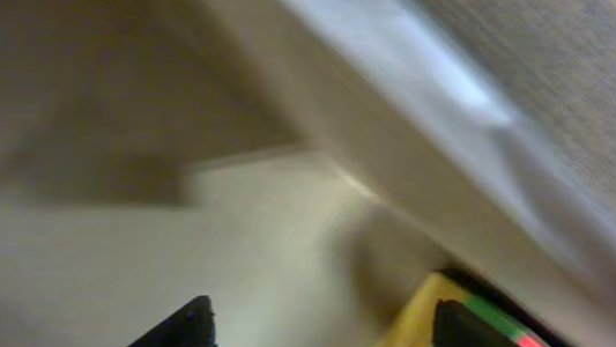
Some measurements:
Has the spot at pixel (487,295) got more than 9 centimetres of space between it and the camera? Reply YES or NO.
YES
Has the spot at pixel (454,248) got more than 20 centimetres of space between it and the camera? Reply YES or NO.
NO
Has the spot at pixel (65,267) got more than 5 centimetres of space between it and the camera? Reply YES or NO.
YES
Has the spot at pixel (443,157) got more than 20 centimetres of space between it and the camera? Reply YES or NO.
NO
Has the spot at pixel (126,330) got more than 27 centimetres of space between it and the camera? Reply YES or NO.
NO
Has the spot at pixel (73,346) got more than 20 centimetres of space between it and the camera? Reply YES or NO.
NO
